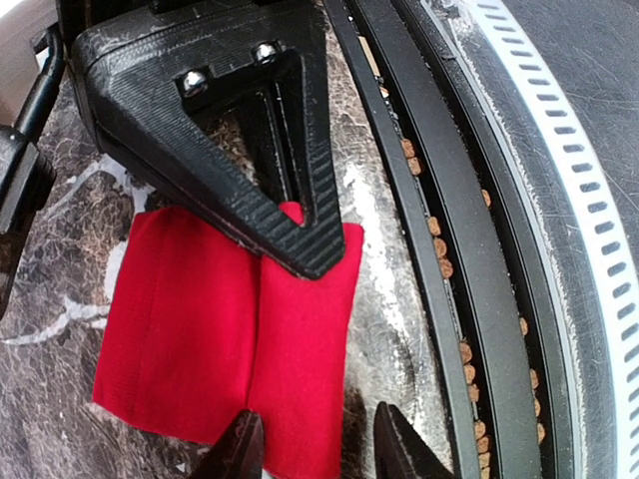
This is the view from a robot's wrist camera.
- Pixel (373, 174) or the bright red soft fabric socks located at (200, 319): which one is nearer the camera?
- The bright red soft fabric socks located at (200, 319), it seems.
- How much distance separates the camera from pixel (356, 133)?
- The camera is 13.7 cm from pixel (356, 133).
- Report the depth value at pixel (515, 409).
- Roughly 10.8 cm.
